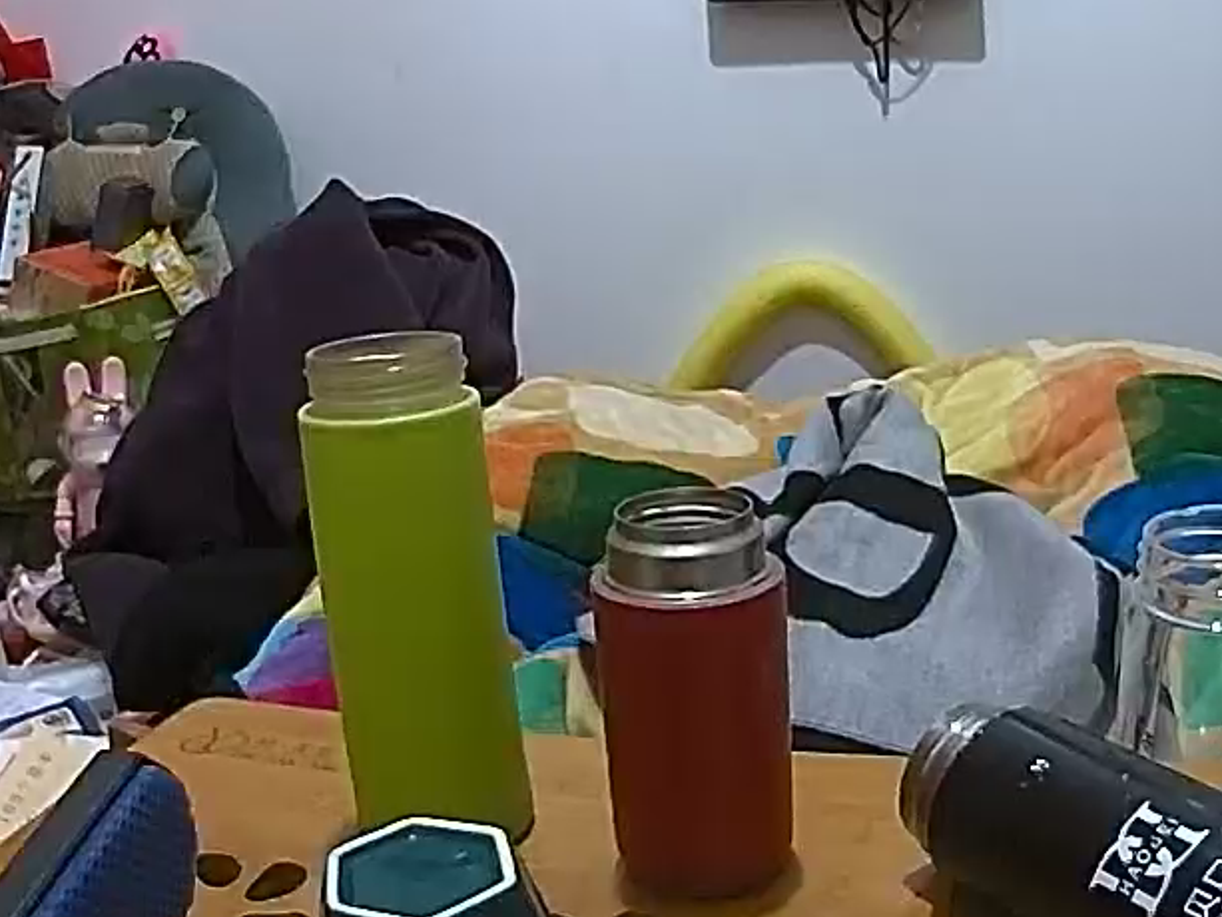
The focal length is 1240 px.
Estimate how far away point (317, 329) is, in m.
1.128
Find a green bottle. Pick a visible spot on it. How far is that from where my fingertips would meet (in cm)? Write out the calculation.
Where the fingertips would meet: at (709, 765), depth: about 12.9 cm
Green bottle: at (399, 499), depth: about 38.6 cm
Ahead = object depth - fingertip depth = 38.6 - 12.9 = 25.7 cm
Right of the fingertips: about -9.7 cm
Down from the fingertips: about -1.3 cm
Straight-line distance = sqrt(ahead^2 + right^2 + down^2) = sqrt(25.7^2 + (-9.7)^2 + (-1.3)^2) = 27.5 cm
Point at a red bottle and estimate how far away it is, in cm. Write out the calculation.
Location: (686, 591)
Opposite edges: (601, 697), (787, 692)
Span in pixels = sqrt((787 - 601)^2 + (697 - 692)^2) = 186 px
Physical span: about 5.8 cm
Distance = focal length * physical span / span in pixels = 1240 * 5.8 / 186 = 38.7 cm
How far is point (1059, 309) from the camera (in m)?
1.866
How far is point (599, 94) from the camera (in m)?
1.921
